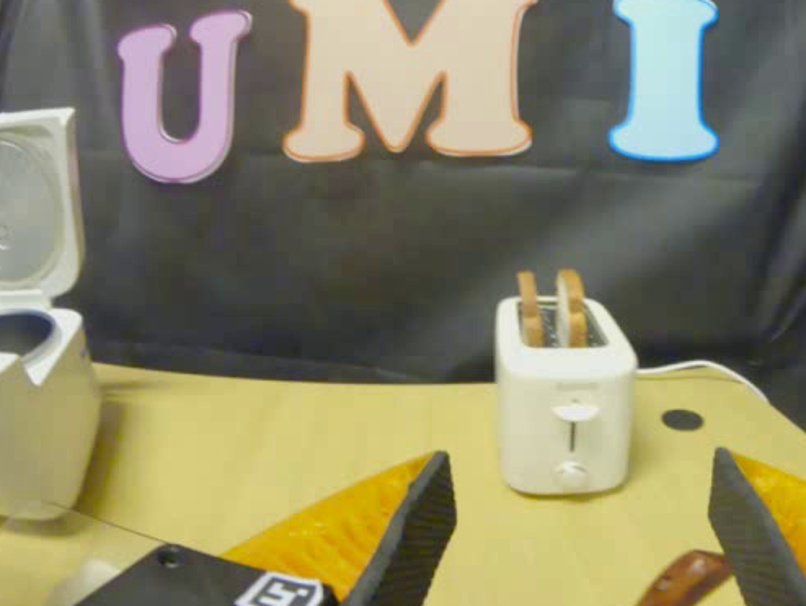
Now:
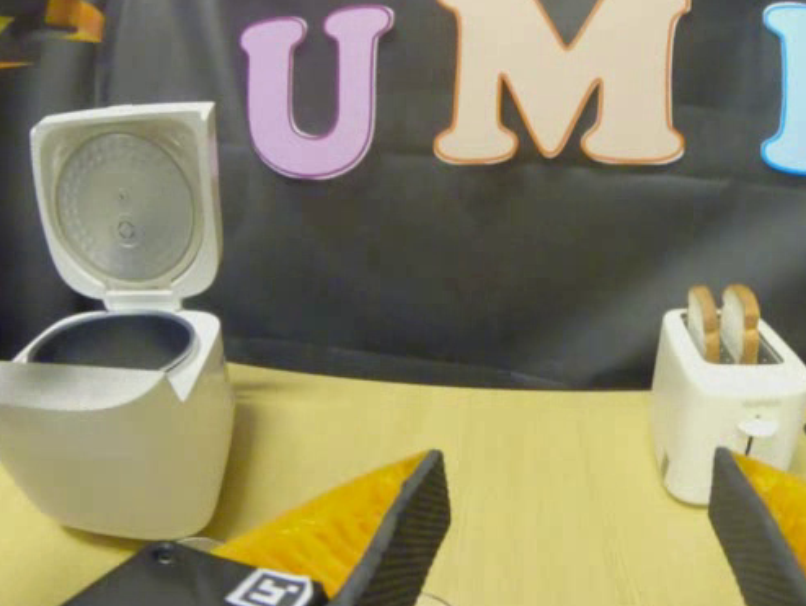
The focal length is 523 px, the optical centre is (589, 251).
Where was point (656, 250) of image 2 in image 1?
[505, 241]
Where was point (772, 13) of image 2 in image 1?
[623, 2]
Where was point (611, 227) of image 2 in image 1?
[456, 220]
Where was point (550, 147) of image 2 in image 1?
[396, 142]
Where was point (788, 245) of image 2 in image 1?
[641, 232]
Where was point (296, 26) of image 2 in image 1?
[166, 33]
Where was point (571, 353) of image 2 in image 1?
[429, 347]
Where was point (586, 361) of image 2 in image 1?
[443, 355]
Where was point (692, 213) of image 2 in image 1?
[541, 203]
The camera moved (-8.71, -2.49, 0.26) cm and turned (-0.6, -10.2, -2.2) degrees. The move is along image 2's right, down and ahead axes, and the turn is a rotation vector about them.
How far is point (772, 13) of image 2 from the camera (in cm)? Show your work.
Same point in image 1: (623, 2)
Lens distortion: too large to triangulate
Depth by eye ≈ 68.8 cm
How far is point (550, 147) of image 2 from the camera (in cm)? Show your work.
Same point in image 1: (396, 142)
Lens distortion: too large to triangulate
Depth by eye ≈ 72.2 cm
